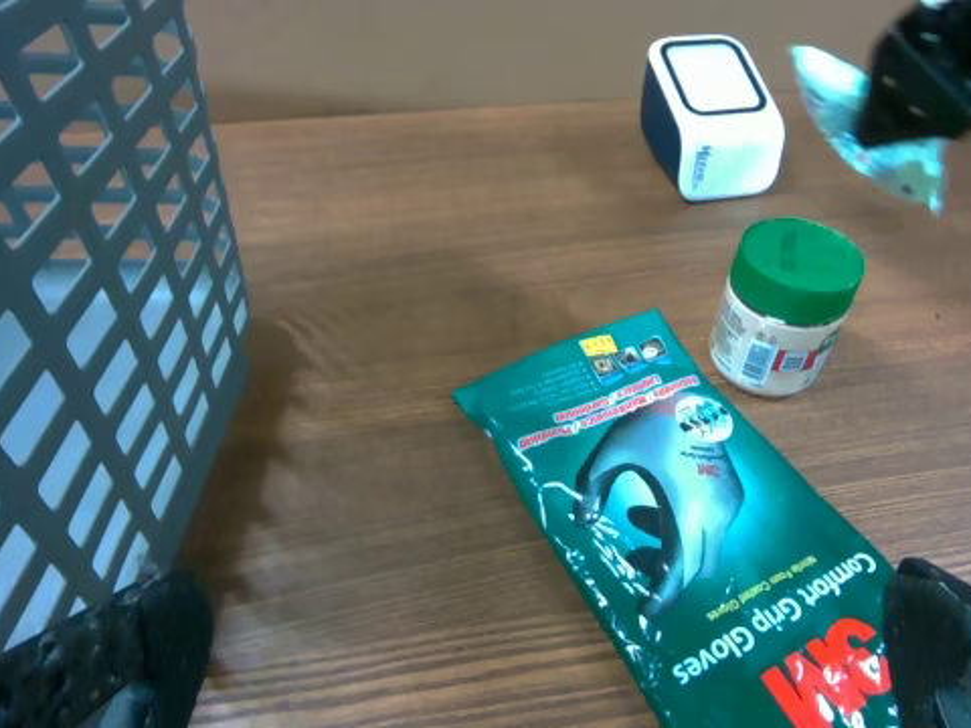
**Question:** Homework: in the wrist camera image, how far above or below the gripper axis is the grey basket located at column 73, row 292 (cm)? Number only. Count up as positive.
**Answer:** +0.7

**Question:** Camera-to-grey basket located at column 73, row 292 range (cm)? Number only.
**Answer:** 19.3

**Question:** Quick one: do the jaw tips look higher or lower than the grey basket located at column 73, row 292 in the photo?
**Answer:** lower

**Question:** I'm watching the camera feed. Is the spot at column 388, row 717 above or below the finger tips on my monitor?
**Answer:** below

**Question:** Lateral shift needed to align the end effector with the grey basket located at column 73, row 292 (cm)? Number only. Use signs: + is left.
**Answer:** +14.1

